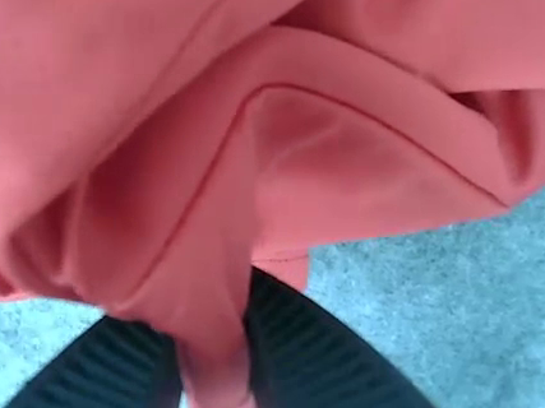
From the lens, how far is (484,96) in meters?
0.136

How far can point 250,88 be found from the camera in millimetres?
108

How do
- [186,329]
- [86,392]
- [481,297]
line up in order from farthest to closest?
[481,297] → [186,329] → [86,392]

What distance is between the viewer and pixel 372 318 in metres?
0.189

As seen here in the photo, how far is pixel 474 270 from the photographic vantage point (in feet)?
0.597

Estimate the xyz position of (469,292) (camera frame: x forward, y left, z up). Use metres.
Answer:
(0.185, -0.062, -0.028)

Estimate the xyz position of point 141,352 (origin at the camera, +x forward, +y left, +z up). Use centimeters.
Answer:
(10.1, 2.3, -2.6)

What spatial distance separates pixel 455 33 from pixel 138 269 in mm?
83

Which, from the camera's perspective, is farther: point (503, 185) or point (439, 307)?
point (439, 307)

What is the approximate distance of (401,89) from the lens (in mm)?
121

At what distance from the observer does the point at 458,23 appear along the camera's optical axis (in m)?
0.125

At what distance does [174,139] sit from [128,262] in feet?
0.077

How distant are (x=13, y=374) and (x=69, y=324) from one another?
0.097 ft

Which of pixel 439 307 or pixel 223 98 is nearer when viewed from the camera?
pixel 223 98

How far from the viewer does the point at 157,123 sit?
0.105 metres

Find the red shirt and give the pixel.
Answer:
(104, 63)

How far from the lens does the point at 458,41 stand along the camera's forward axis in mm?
126

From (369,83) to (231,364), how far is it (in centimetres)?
6.4
